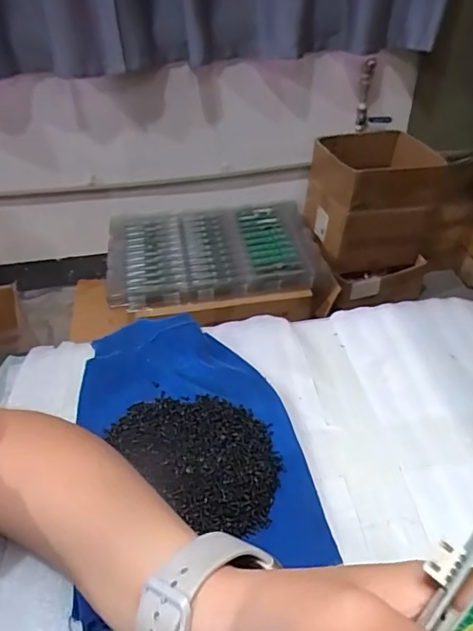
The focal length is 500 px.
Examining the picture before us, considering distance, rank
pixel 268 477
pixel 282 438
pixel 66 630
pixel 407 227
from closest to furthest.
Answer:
pixel 66 630
pixel 268 477
pixel 282 438
pixel 407 227

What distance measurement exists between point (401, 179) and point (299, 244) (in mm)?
361

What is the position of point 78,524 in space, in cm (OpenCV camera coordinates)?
(-7.4, 9.7, 23.2)

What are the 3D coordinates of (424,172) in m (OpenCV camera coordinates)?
(0.578, -0.437, 1.526)

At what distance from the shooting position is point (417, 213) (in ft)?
5.22

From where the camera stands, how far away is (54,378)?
0.47 m

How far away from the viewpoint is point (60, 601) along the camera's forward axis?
1.003 ft

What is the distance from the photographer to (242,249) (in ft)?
5.41

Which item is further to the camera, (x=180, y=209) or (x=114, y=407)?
(x=180, y=209)

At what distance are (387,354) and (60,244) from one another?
1472mm

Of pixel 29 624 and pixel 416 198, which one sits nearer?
pixel 29 624

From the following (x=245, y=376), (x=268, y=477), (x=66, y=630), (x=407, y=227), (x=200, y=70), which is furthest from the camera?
(x=407, y=227)

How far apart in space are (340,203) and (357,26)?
1.618 ft

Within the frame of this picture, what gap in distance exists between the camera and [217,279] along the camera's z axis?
4.980ft

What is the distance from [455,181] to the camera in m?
1.59

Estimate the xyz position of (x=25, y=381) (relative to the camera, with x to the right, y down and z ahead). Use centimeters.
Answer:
(-19.6, 6.2, 46.2)

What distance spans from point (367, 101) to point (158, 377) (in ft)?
4.61

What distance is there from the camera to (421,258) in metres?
1.67

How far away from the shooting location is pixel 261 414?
0.41 m

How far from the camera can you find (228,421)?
1.283 feet

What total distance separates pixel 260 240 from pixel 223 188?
0.766ft

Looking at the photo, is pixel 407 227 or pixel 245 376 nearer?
pixel 245 376

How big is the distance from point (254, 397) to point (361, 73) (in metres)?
1.35
